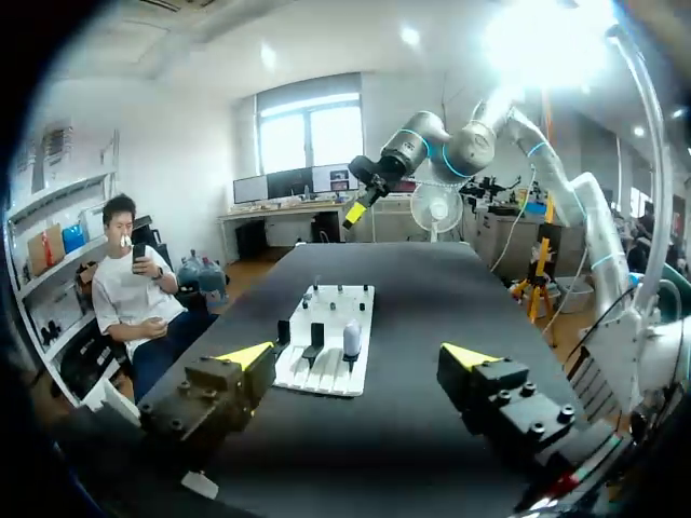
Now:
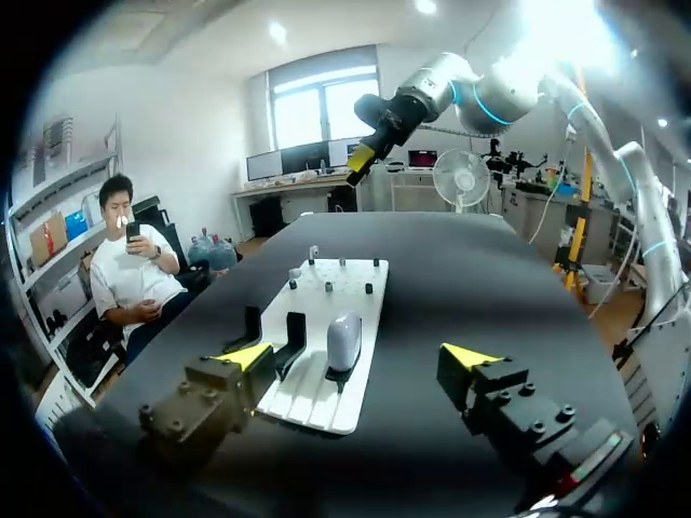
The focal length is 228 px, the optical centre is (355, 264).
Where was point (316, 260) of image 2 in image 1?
[320, 286]
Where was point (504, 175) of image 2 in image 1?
[478, 199]
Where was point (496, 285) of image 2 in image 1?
[455, 301]
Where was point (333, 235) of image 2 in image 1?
[327, 265]
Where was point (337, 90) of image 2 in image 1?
[321, 115]
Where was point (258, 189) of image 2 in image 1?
[244, 213]
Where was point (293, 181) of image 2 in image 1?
[278, 206]
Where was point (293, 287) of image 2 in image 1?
[305, 307]
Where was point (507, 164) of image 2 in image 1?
[481, 189]
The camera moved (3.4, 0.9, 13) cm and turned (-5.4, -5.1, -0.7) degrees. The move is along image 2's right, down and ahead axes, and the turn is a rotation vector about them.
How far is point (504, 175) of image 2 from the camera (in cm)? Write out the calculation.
In image 1: (478, 199)
Lens distortion: too large to triangulate
Depth ≈ 145.4 cm
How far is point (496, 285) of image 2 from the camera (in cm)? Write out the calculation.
In image 1: (455, 301)
Lens distortion: too large to triangulate
Depth ≈ 30.8 cm
